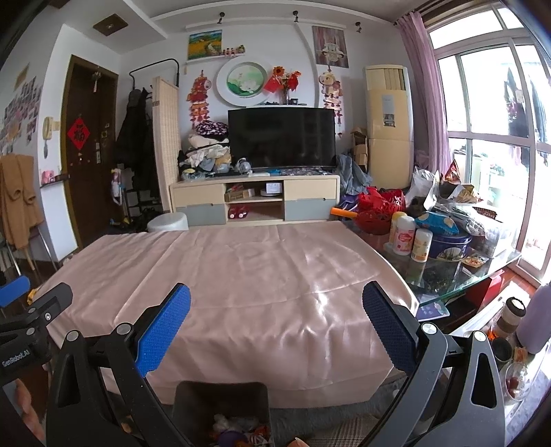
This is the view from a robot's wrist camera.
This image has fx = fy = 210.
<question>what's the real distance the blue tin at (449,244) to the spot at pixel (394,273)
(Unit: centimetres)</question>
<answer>That's roughly 21.9 cm.</answer>
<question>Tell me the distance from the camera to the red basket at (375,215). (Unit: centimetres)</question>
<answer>Around 61.3 cm.</answer>
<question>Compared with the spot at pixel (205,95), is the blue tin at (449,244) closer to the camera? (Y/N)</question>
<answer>Y.</answer>
